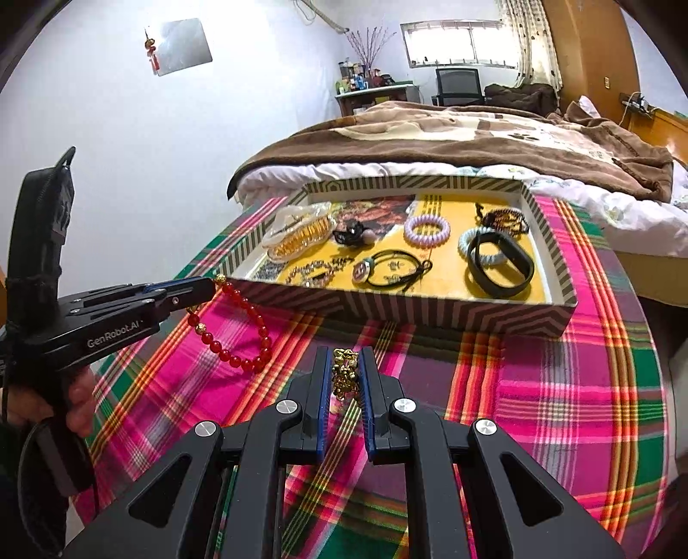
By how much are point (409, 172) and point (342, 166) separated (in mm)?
196

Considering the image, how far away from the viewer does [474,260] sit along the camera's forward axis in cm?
20.0

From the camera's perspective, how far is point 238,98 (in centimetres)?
127.6

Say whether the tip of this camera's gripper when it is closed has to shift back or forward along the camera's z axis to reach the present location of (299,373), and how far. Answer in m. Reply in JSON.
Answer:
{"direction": "forward", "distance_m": 0.057}

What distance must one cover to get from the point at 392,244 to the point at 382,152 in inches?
21.43

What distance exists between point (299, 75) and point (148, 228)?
171.7cm

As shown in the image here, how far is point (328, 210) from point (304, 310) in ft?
0.398

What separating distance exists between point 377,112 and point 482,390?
4.002ft

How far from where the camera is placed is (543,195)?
16.53 inches

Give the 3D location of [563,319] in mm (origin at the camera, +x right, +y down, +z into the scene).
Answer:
(152, 21, 134)

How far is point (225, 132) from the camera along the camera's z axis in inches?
50.91

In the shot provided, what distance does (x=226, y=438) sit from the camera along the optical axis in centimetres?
6.6

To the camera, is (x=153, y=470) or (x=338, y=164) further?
(x=338, y=164)

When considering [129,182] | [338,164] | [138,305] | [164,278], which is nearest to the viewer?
[138,305]

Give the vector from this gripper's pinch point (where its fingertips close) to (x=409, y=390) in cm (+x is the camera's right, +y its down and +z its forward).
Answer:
(4.2, 2.8, 2.7)

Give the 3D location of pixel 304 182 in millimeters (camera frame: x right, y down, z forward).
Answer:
(-109, -305, 716)

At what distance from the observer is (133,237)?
989 mm

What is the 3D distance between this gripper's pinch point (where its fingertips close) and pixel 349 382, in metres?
0.014

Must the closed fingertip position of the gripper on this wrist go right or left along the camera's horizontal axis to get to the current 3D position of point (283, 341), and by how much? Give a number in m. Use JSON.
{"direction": "left", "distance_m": 0.049}

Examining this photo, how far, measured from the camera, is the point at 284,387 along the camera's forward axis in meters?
0.179

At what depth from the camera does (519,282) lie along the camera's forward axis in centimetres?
19.2

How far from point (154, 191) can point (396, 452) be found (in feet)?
4.817

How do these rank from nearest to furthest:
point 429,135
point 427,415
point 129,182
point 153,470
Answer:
point 153,470 → point 427,415 → point 429,135 → point 129,182

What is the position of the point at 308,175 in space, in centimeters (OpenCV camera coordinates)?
(-9.7, -32.2, 70.2)

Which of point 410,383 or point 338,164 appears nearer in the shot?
point 410,383

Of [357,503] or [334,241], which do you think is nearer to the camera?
[357,503]

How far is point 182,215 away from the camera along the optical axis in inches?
47.76
